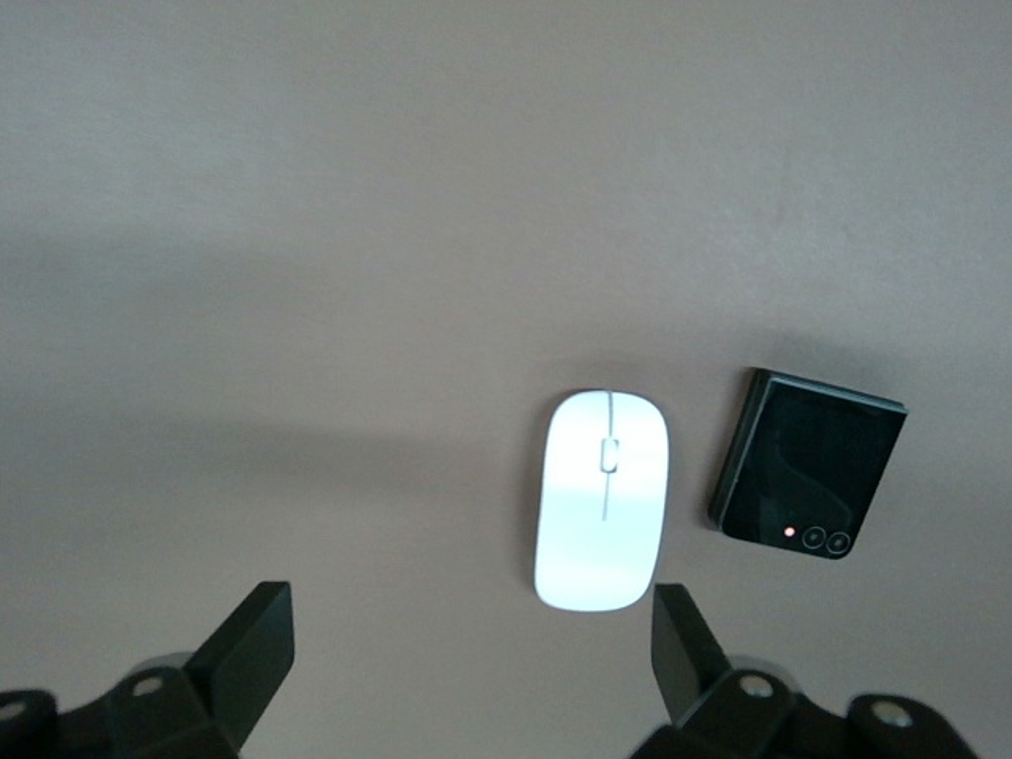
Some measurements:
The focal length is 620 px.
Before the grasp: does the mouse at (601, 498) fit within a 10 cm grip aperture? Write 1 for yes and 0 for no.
1
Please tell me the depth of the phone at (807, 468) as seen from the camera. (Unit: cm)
29.6
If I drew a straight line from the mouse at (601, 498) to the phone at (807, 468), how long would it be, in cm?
10.4
